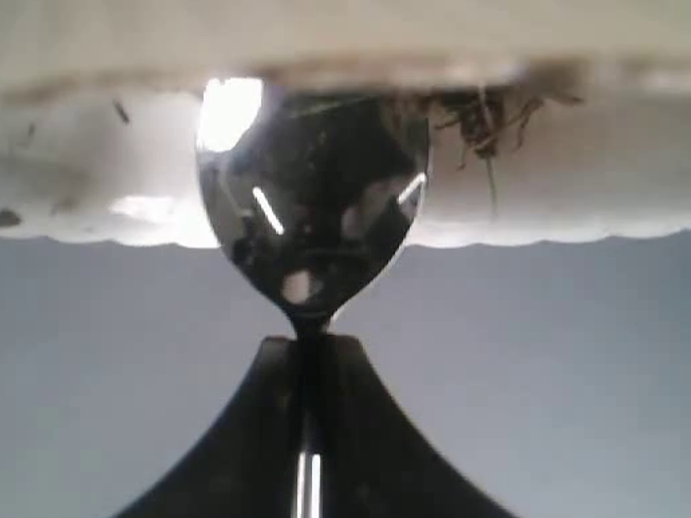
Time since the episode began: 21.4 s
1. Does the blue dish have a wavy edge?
Yes, but it's white, not blue.
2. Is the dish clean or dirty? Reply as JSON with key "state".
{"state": "dirty"}
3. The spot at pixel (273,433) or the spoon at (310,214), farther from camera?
The spoon at (310,214).
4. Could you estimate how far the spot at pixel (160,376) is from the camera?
About 63.3 cm.
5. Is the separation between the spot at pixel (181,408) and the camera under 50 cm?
No.
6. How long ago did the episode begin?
The episode began 21.4 seconds ago.
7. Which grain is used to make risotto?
Rice
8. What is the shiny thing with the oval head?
A spoon
